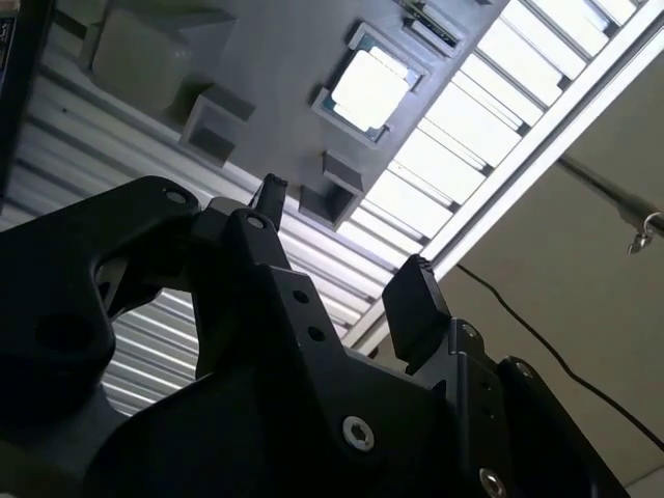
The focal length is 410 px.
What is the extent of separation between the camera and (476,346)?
11.4 cm

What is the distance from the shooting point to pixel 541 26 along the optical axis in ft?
0.909

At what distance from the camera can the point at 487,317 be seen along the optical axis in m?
1.461

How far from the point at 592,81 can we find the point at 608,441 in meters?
2.157

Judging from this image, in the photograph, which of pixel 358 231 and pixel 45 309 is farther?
pixel 358 231

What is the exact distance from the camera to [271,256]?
96 mm

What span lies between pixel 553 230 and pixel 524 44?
3.768 ft

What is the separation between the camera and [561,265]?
1347 mm

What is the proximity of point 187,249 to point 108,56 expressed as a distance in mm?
100

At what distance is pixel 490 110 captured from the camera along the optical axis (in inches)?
12.05

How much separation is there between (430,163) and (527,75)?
0.091 meters

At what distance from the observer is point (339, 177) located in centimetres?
28.7

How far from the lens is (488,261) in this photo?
134.1 centimetres

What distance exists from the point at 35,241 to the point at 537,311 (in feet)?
5.264

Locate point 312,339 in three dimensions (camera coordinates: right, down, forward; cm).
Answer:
(-0.3, 1.7, 7.5)

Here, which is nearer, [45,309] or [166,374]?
[45,309]

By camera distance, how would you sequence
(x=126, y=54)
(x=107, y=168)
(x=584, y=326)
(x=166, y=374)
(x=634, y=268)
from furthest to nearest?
(x=584, y=326), (x=634, y=268), (x=166, y=374), (x=107, y=168), (x=126, y=54)

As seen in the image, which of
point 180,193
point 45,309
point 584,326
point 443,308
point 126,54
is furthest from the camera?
point 584,326

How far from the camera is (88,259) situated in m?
0.072

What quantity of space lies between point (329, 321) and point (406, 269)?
0.075m

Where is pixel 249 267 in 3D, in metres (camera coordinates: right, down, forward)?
(-0.018, 0.004, 0.092)

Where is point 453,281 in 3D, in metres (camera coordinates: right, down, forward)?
(0.418, 0.114, 1.397)

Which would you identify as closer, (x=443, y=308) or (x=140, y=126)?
(x=443, y=308)
